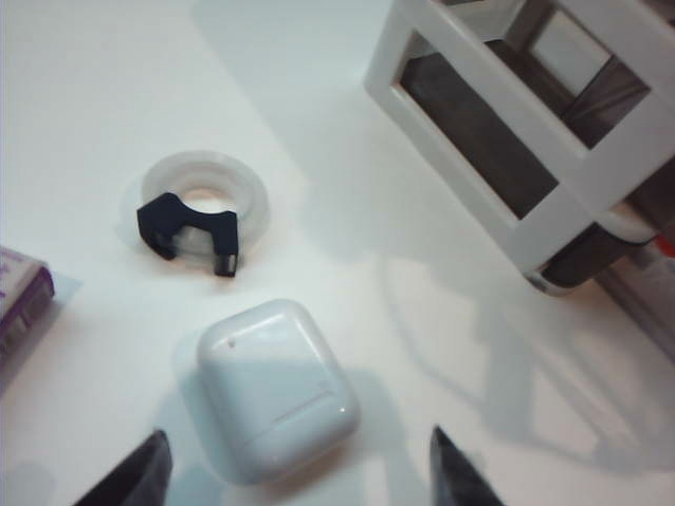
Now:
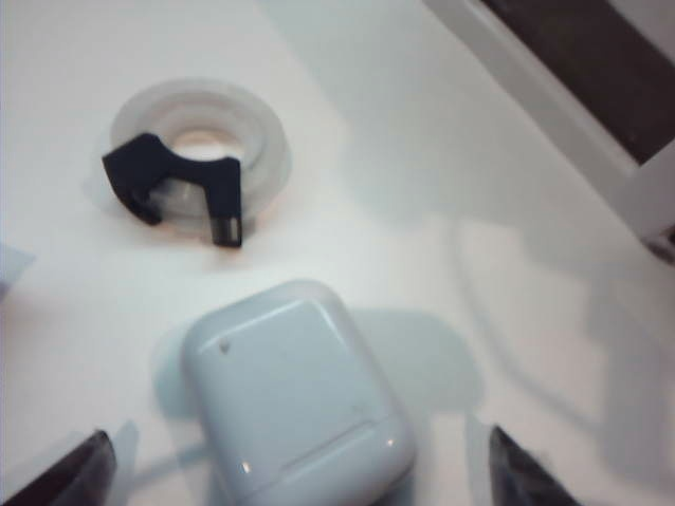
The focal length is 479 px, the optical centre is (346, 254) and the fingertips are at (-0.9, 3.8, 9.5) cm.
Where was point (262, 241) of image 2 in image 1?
[251, 272]
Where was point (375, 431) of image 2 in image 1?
[334, 398]
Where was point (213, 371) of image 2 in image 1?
[224, 359]
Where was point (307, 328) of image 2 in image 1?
[286, 332]
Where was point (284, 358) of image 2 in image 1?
[271, 352]
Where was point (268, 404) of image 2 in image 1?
[262, 381]
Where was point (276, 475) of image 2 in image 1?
[269, 426]
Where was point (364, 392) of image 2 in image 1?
[325, 374]
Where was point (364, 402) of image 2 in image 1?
[326, 380]
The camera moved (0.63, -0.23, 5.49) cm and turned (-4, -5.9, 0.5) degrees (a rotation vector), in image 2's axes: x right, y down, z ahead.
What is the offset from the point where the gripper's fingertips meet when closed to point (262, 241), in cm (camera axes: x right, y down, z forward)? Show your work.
Same point in image 1: (251, 272)
Lens distortion: small
With the camera's turn undone = (251, 272) rotated by (4, 5.9, -0.5) degrees = (301, 239)
Disparity in x = 301 - 262 = 39 px
Pixels from centre = 301 - 346 = -45 px
Depth = (focal length * move right - pixels from centre * move ahead) / disparity = (479 * 0.63 - (-45) * 5.49) / 39 = (301.77 - (-247.05)) / 39 = 548.82 / 39 = 14.1 cm
Right of the camera = (x - centre x) * depth / focal length = (262 - 346) * 14.1 / 479 = -2.5 cm
Down from the camera = (y - centre y) * depth / focal length = (241 - 254) * 14.1 / 479 = -0.4 cm
Offset = (right, down, depth) - fingertips = (-2.5, -0.4, 14.1) - (-0.9, 3.8, 9.5) = (-1.6, -4.2, 4.6) cm
Would the fingertips close on that exact spot? no
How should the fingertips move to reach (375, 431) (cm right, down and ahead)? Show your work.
Same point in image 1: (334, 398)
Lens distortion: small
With the camera's turn undone = (334, 398) rotated by (4, 5.9, -0.5) degrees = (384, 362)
Disparity in y = 362 - 431 = -69 px
Pixels from centre = 362 - 254 = 108 px
Depth = (focal length * move down - pixels from centre * move ahead) / disparity = (479 * (-0.23) - 108 * 5.49) / (-69) = (-110.17 - 592.92) / (-69) = -703.09 / (-69) = 10.2 cm
Right of the camera = (x - centre x) * depth / focal length = (375 - 346) * 10.2 / 479 = 0.6 cm
Down from the camera = (y - centre y) * depth / focal length = (431 - 254) * 10.2 / 479 = 3.8 cm
Offset = (right, down, depth) - fingertips = (0.6, 3.8, 10.2) - (-0.9, 3.8, 9.5) = (1.5, 0.0, 0.7) cm
Would the fingertips close on that exact spot? maybe
